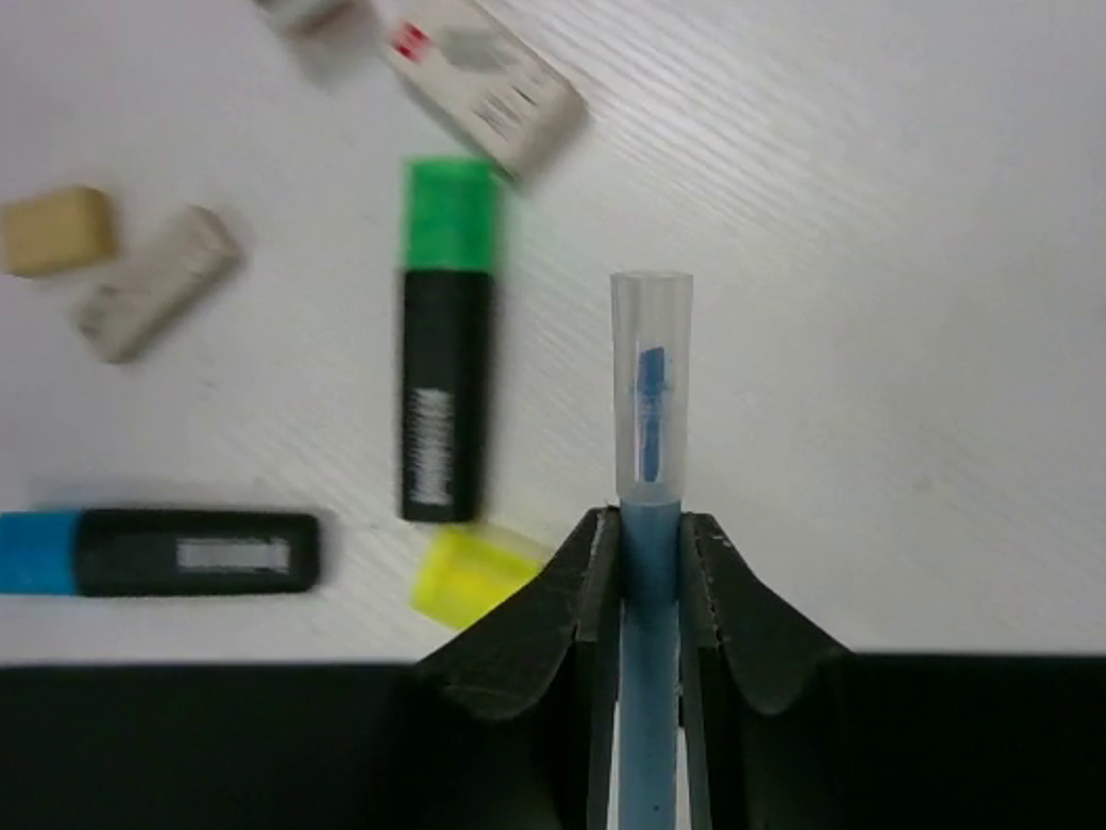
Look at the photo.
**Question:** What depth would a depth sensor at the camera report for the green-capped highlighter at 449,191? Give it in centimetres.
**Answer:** 23.2 cm

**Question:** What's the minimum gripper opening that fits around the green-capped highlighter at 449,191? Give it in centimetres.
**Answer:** 2.5 cm

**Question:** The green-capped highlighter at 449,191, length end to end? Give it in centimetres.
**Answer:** 10.3 cm

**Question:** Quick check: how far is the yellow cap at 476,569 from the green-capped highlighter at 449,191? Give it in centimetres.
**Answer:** 10.6 cm

